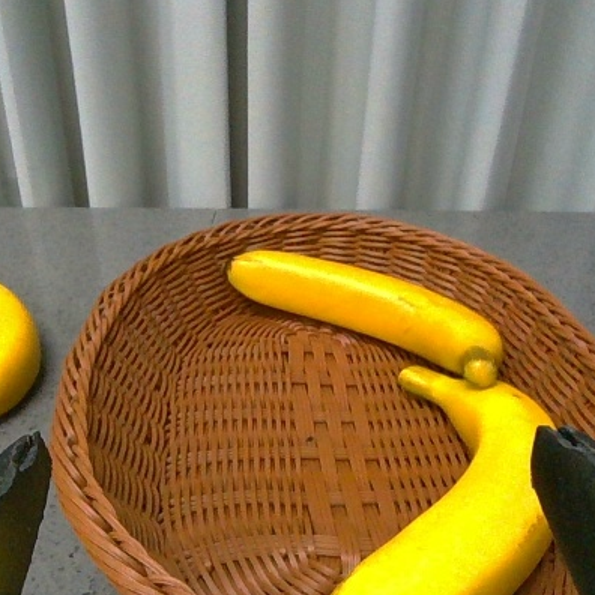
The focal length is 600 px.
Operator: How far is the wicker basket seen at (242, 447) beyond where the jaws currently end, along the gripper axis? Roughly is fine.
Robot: ~16 cm.
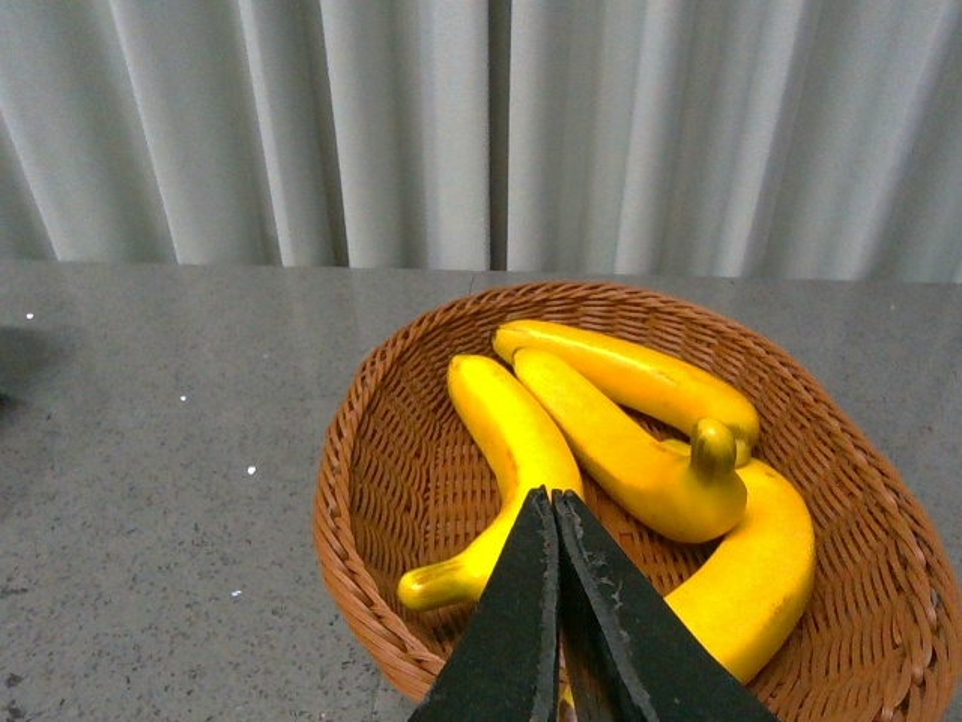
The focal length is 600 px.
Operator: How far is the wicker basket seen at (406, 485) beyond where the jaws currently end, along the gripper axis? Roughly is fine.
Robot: ~17 cm.
